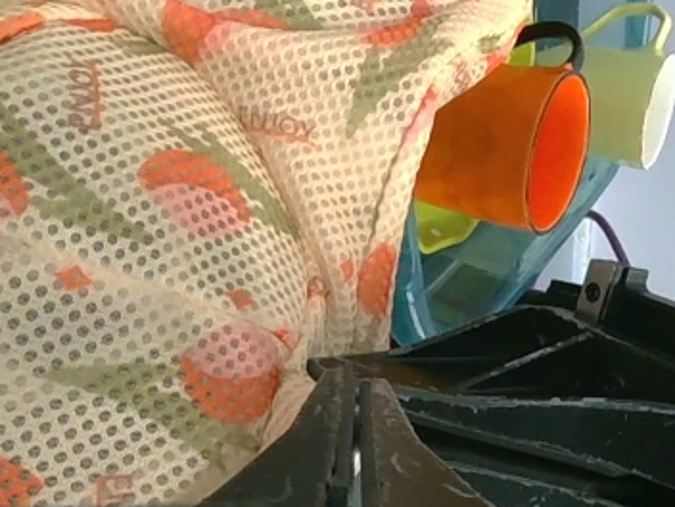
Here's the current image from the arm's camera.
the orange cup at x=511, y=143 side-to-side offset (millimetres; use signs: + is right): 71
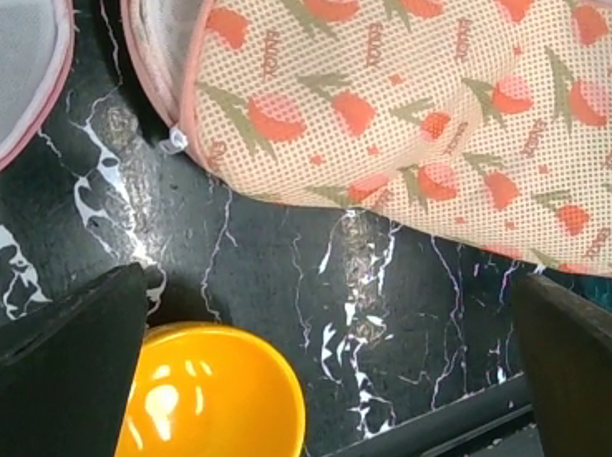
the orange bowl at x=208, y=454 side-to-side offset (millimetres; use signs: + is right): -65
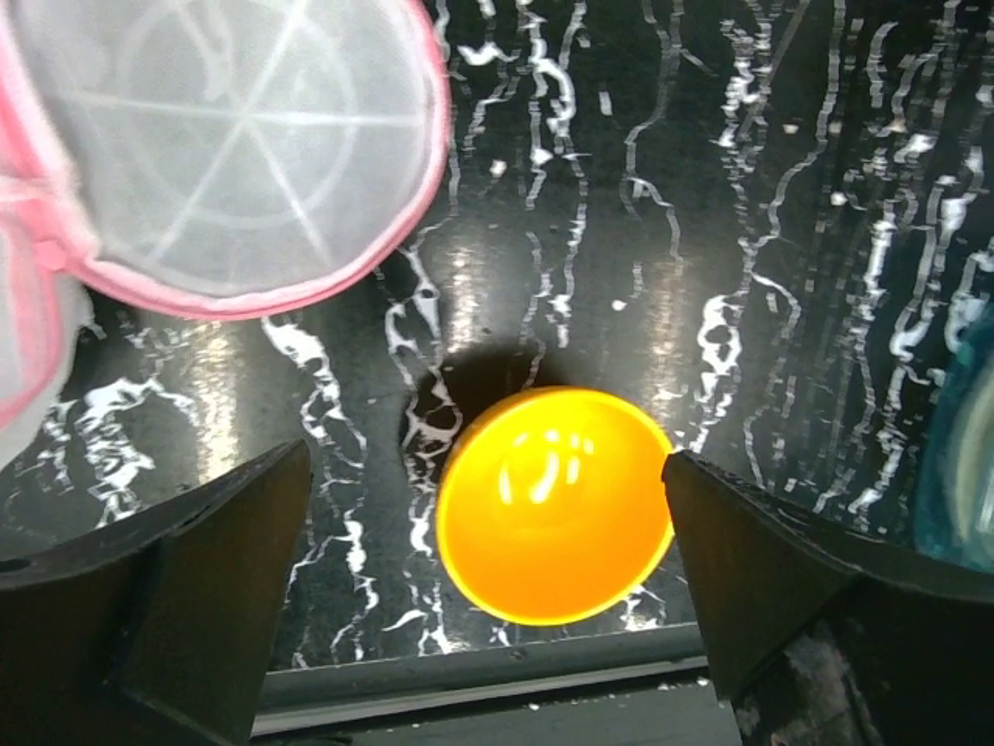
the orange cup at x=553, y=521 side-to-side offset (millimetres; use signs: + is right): 29
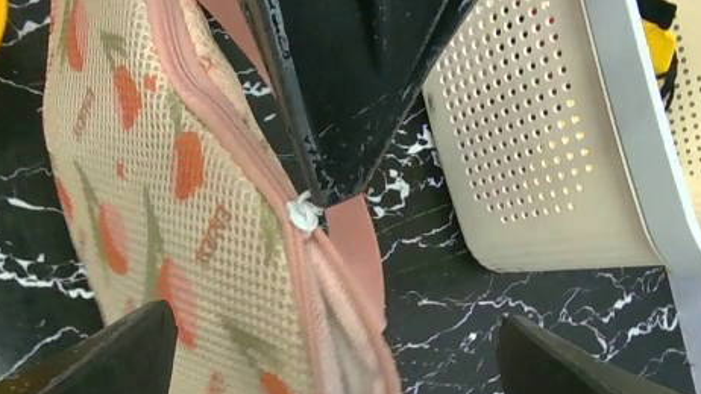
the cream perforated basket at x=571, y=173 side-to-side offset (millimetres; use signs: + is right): 150
